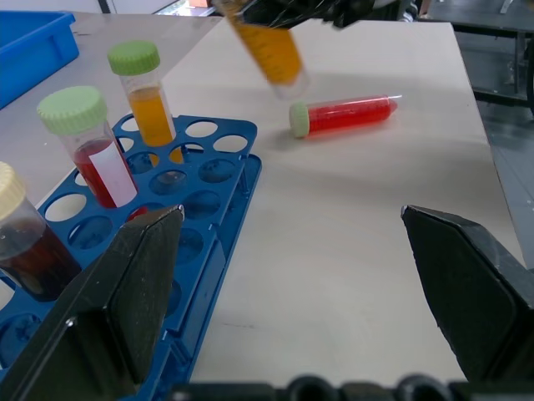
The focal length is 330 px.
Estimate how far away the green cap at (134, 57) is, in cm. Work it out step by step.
Real size ~ 3.4 cm
Endpoints: (109, 64), (157, 51)
Apparent size = sqrt((157 - 109)**2 + (64 - 51)**2) = 50 px
Distance = focal length * real size / apparent size = 330 * 3.4 / 50 = 22.4 cm
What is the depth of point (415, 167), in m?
0.300
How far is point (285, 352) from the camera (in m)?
0.192
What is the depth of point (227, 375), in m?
0.184
